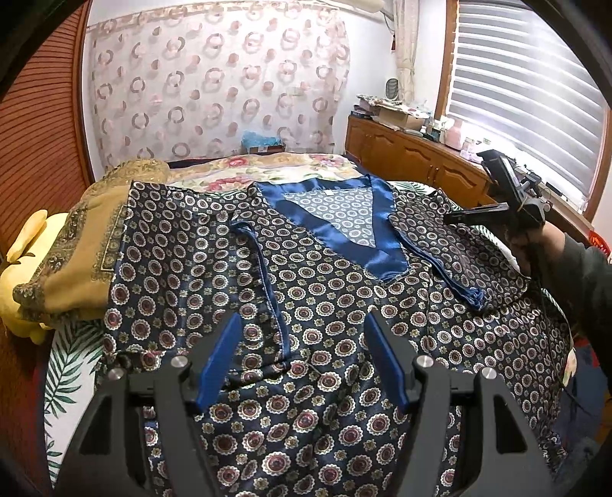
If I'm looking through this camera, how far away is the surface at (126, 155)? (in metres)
approx. 1.435 metres
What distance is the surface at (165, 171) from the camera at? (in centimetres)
approx. 30.9 centimetres
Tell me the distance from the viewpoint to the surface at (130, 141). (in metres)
approx. 1.385 metres
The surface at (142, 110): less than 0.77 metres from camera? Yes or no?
no
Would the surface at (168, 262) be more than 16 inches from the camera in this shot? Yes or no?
no
